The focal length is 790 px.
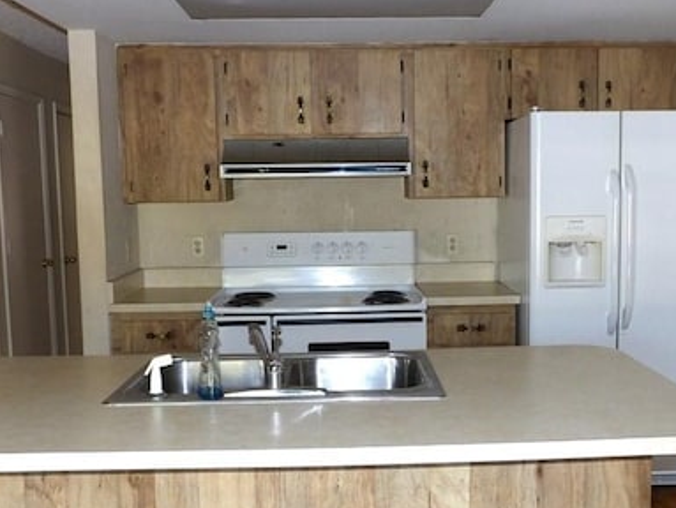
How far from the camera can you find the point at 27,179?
4.98 m

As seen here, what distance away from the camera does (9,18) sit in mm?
4274

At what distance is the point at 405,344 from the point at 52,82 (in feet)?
10.5

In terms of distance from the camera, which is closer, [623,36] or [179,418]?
[179,418]

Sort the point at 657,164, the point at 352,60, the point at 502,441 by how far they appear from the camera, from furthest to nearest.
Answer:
the point at 352,60, the point at 657,164, the point at 502,441

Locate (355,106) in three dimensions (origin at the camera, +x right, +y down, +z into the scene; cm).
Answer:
(9, -76, 410)

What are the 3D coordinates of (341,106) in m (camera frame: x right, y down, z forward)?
(0.02, -0.75, 4.10)

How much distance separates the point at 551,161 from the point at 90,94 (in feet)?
7.02

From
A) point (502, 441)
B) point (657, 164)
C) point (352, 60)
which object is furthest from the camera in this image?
point (352, 60)

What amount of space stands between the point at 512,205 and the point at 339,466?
2.54m

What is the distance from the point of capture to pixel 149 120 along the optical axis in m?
4.11

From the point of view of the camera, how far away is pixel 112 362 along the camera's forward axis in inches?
98.4

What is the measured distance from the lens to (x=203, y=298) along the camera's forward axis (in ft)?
13.2

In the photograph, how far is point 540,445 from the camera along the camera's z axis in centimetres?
162

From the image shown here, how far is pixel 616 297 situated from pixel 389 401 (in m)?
1.95

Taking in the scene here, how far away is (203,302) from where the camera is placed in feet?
12.9

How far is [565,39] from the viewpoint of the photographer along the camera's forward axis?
396 centimetres

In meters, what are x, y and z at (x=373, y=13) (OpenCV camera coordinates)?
(0.15, -1.02, 3.38)

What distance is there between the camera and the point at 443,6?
322cm

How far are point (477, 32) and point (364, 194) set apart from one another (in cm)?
113

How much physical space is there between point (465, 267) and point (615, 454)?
2.86 meters

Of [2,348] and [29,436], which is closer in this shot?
[29,436]

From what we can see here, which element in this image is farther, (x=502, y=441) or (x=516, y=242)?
(x=516, y=242)
